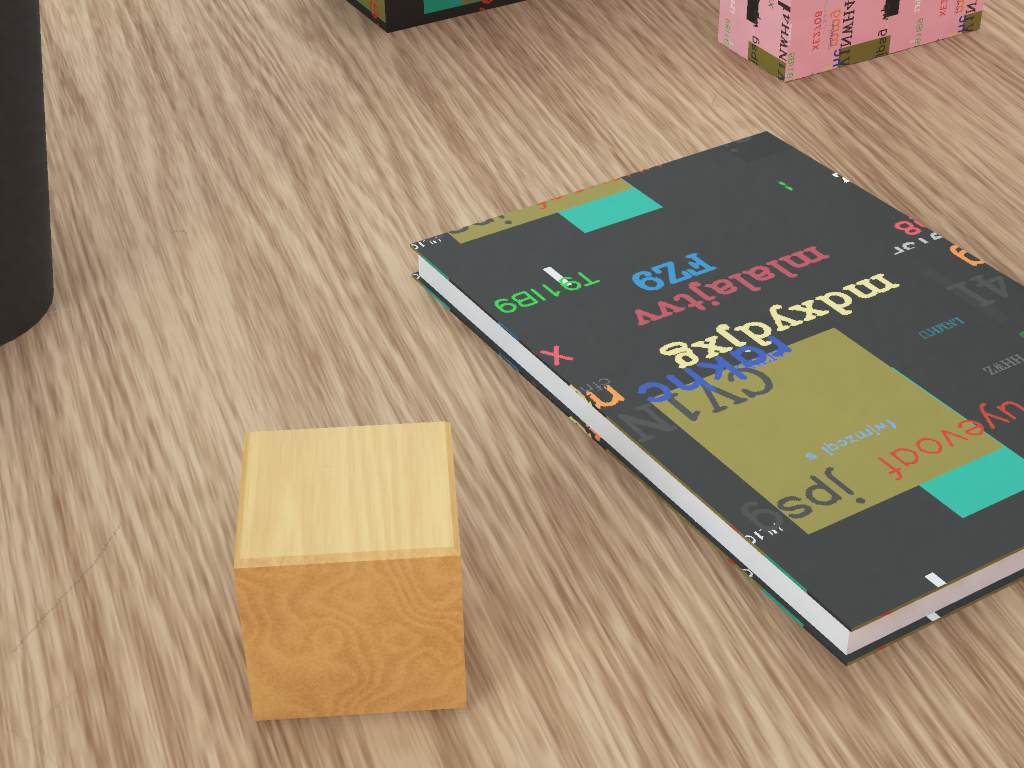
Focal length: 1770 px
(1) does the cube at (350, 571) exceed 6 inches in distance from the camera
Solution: Yes.
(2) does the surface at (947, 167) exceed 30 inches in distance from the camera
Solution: No.
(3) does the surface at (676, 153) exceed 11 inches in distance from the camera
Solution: Yes.
